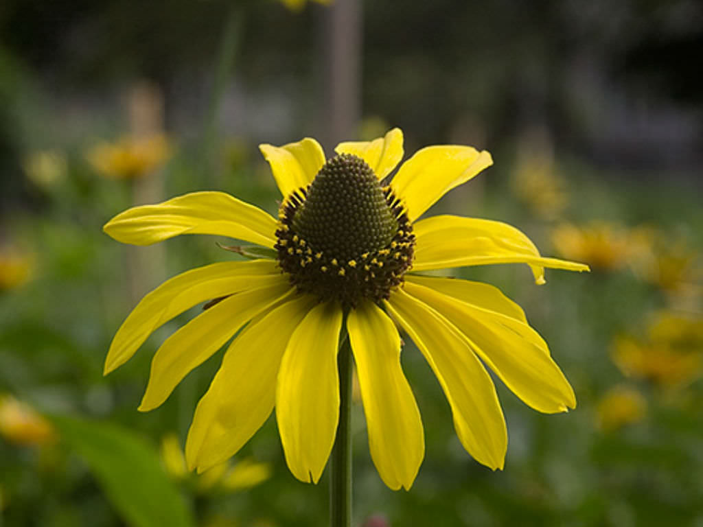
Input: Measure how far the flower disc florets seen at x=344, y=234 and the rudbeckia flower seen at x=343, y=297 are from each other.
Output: 1.1 centimeters.
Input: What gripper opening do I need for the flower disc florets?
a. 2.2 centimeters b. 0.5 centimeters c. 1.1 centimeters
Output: a.
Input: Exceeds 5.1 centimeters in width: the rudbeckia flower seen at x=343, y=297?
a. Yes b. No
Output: a.
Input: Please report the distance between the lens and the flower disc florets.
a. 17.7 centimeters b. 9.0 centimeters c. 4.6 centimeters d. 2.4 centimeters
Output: a.
